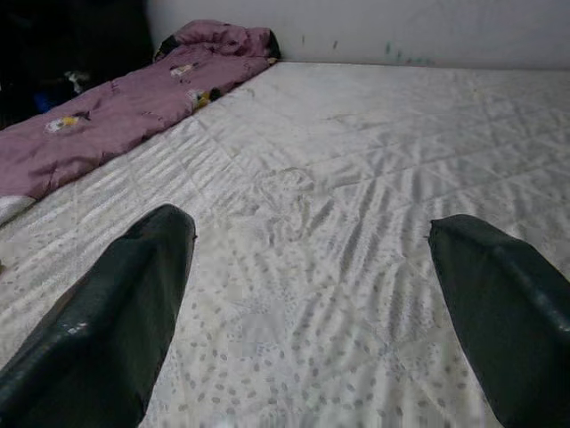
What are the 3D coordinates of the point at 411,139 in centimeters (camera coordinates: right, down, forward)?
(26.4, -15.0, 73.8)

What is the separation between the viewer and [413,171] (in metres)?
0.63

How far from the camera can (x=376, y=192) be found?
588 millimetres

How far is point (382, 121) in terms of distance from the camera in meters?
0.83

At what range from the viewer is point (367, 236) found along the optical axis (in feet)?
1.63

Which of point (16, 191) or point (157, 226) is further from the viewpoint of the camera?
point (16, 191)

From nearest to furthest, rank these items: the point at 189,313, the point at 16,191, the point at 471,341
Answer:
the point at 471,341 → the point at 189,313 → the point at 16,191

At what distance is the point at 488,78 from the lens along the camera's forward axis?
1.04 meters

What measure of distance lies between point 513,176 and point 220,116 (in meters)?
0.66

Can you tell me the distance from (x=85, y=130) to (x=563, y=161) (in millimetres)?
987

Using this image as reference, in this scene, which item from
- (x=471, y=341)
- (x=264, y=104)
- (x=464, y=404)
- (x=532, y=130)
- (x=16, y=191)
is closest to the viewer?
(x=471, y=341)

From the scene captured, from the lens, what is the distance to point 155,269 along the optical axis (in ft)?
0.24

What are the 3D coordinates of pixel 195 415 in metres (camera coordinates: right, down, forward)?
(-0.076, 0.175, 0.315)

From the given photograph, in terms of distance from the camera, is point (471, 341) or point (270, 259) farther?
point (270, 259)

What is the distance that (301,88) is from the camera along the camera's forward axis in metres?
1.07

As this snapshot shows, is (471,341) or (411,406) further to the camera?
(411,406)

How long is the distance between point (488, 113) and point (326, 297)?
2.222ft

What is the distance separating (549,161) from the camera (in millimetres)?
637

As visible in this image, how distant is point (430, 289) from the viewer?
0.41 metres

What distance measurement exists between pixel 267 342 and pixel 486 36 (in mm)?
1181

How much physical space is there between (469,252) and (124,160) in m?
0.78

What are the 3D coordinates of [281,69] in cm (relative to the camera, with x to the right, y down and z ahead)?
(-0.3, -49.4, 125.0)

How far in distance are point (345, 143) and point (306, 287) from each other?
40.8 cm
